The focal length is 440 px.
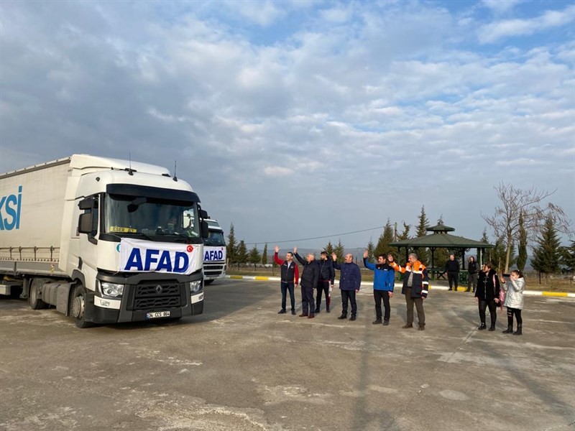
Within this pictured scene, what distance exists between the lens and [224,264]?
20.6 metres

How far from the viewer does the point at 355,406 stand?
4.92 meters

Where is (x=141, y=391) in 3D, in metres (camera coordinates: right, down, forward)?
(-1.79, 2.16, 5.34)

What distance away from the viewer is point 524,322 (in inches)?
445

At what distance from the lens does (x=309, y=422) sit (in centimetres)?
445

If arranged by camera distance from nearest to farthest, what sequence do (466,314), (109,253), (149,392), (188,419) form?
1. (188,419)
2. (149,392)
3. (109,253)
4. (466,314)

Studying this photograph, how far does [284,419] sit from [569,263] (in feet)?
168

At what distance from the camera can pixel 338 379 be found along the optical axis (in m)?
5.94

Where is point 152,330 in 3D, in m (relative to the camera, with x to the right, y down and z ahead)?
(-2.87, 2.44, 9.26)

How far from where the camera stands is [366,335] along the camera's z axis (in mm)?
9156

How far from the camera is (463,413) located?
478 cm

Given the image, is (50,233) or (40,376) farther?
(50,233)

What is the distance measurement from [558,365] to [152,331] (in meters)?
7.47

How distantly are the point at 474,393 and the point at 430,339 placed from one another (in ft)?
11.4

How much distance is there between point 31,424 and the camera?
430cm

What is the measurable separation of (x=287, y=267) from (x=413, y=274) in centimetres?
344

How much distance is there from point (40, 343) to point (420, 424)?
6681 mm

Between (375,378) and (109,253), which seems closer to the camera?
(375,378)

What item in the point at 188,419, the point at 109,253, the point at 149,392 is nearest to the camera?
the point at 188,419

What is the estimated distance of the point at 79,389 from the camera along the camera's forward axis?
5352 mm

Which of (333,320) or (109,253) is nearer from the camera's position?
(109,253)

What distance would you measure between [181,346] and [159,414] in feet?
10.5

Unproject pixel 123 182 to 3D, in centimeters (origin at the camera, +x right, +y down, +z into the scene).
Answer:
(-336, -68, 892)
